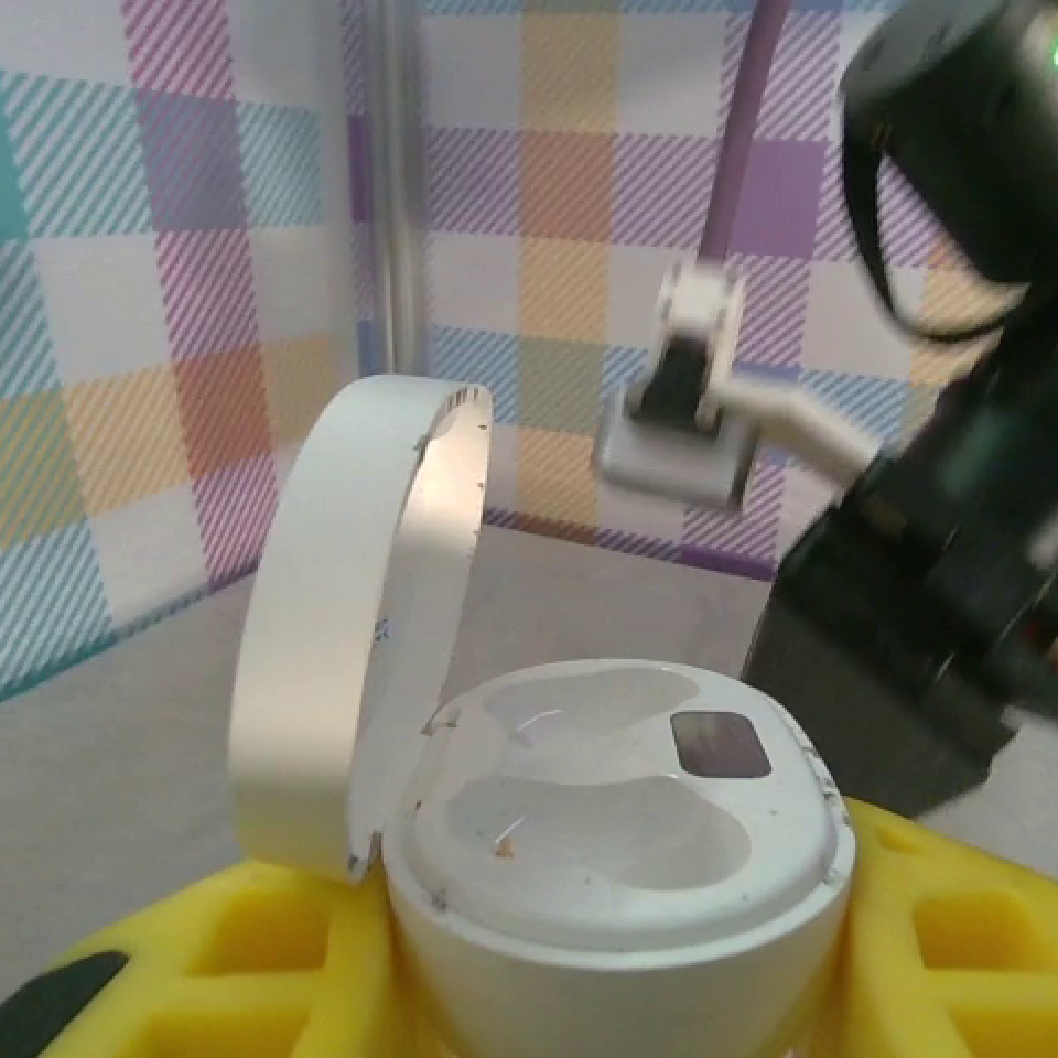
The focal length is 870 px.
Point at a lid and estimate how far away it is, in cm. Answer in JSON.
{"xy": [353, 618], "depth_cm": 5.2}
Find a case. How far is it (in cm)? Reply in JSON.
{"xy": [618, 816], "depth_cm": 6.8}
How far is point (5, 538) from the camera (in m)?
0.52
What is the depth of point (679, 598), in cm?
67.9
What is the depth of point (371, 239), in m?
0.79
